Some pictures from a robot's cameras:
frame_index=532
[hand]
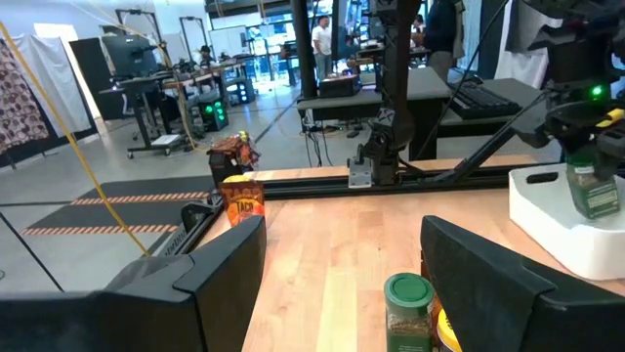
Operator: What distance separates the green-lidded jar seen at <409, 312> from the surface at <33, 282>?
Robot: 2.81 meters
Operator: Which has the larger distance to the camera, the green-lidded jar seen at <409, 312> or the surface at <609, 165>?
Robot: the surface at <609, 165>
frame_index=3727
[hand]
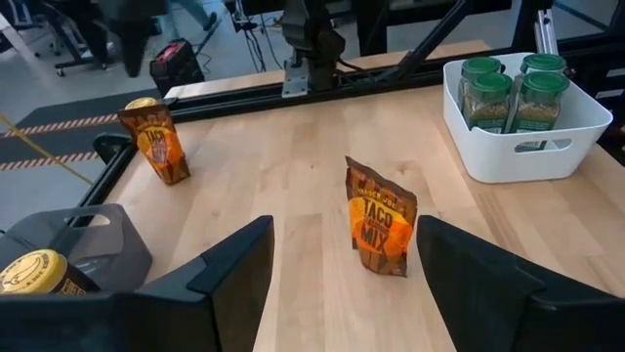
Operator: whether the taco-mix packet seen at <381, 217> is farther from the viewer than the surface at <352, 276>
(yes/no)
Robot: no
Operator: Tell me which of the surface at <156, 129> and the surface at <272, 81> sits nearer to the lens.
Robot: the surface at <156, 129>
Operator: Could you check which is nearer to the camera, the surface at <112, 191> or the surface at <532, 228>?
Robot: the surface at <532, 228>
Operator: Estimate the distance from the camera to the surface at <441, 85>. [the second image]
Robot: 0.59 meters
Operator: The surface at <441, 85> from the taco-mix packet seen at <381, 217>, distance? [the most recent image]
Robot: 0.41 meters
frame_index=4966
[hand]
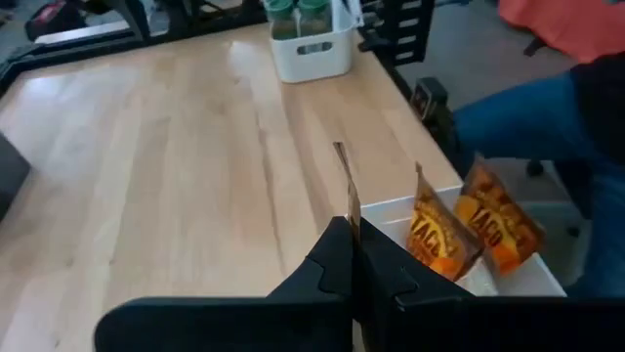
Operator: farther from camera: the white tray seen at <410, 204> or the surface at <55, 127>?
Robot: the surface at <55, 127>
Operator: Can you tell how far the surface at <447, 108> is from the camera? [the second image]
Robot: 0.48 meters
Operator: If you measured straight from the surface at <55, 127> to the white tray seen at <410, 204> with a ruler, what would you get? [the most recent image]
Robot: 0.59 meters
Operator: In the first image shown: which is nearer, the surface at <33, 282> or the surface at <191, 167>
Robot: the surface at <33, 282>
